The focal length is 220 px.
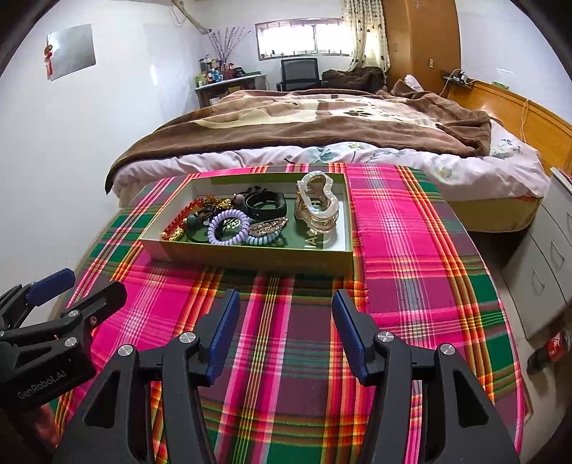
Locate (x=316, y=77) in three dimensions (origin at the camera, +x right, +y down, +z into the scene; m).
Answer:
(0.366, -1.862, 2.014)

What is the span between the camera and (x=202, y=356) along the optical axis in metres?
0.069

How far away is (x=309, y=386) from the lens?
0.136 meters

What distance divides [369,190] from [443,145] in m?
0.598

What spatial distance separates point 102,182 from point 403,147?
64.74 inches

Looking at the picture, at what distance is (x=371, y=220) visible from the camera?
0.261 m

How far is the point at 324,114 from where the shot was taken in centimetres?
85.7

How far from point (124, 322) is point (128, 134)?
1665mm

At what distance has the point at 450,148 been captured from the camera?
576mm

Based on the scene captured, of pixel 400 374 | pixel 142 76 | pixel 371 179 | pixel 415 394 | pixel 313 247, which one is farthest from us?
pixel 142 76

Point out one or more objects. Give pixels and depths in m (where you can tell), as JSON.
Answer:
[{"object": "red bottle", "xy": [550, 349]}, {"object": "lilac spiral hair tie", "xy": [228, 227]}, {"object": "red bead bracelet", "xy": [182, 214]}, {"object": "shallow green-sided box", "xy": [251, 257], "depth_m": 0.207}, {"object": "black band", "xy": [264, 205]}]

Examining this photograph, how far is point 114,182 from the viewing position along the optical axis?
645 mm

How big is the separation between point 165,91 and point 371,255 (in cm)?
222.6

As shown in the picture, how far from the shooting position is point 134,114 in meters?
1.200

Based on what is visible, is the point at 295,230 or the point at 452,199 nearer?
the point at 295,230

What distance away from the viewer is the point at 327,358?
0.496 feet

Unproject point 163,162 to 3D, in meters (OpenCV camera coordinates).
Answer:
(-0.389, -0.249, 0.603)

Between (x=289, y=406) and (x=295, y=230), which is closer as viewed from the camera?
(x=289, y=406)
